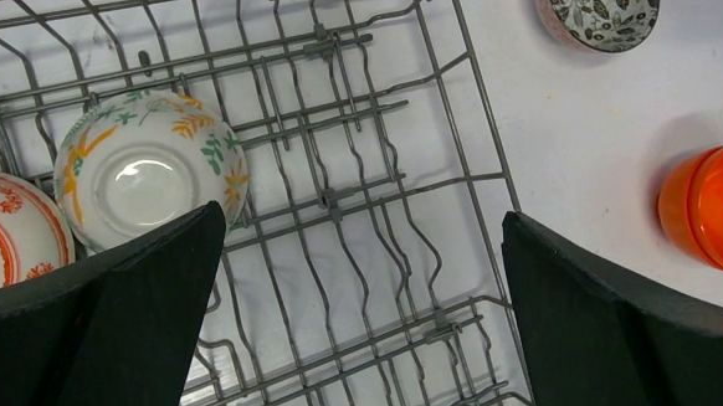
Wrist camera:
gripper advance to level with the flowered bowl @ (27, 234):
62mm
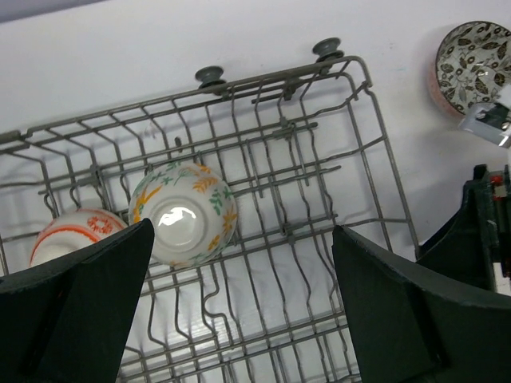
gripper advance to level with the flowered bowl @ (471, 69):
302mm
